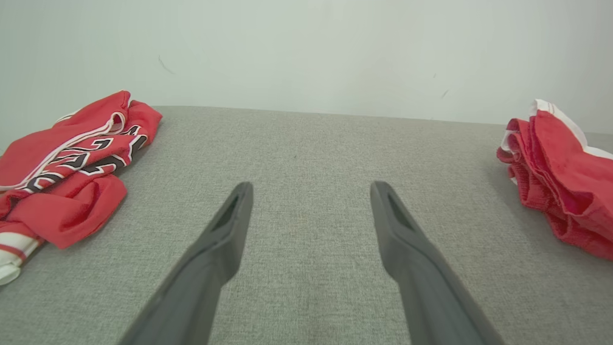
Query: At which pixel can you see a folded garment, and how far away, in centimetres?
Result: column 581, row 194, 21.2 cm
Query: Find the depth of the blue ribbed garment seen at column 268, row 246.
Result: I can't spot any blue ribbed garment.
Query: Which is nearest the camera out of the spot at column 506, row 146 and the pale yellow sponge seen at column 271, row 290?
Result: I don't see any pale yellow sponge in this image.
